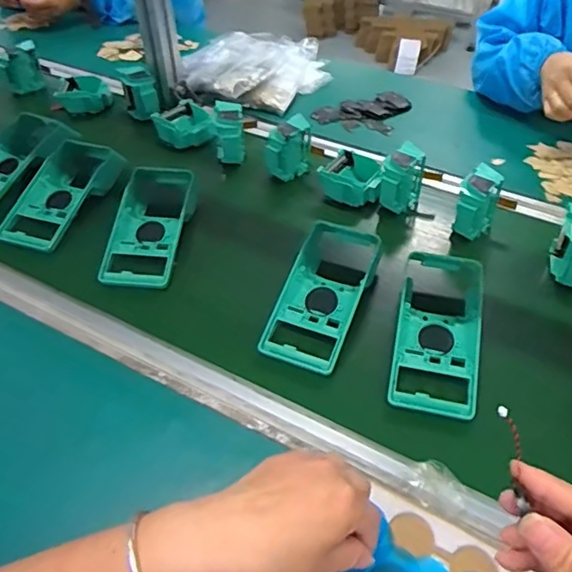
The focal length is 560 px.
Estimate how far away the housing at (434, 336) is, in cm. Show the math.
Opposite edges: (450, 255), (430, 414)
Actual span ≈ 16.2 cm
Span in the image = √((450 − 430)² + (414 − 255)²) = 160 px
Depth = focal length × actual span ÷ span in the image = 560 × 16.2 ÷ 160 = 56.7 cm
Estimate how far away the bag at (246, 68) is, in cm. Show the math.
Opposite edges: (179, 64), (330, 80)
Actual span ≈ 26.5 cm
Span in the image = √((330 − 179)² + (80 − 64)²) = 152 px
Depth = focal length × actual span ÷ span in the image = 560 × 26.5 ÷ 152 = 97.6 cm
